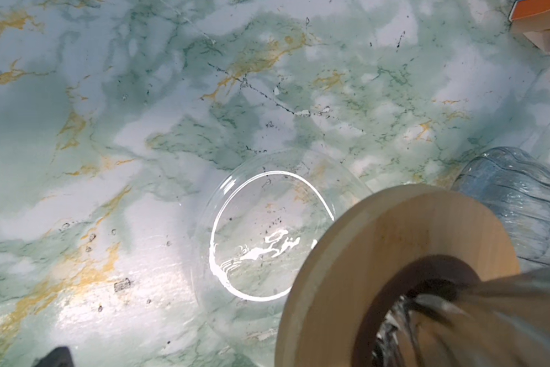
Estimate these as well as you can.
Input: For the round wooden collar at (342, 304), what's the left/right correction for the gripper? (Unit: mm)
Output: 28 mm right
Input: What depth would a depth sensor at the camera report for the round wooden collar at (342, 304)? (Unit: mm)
Output: 110 mm
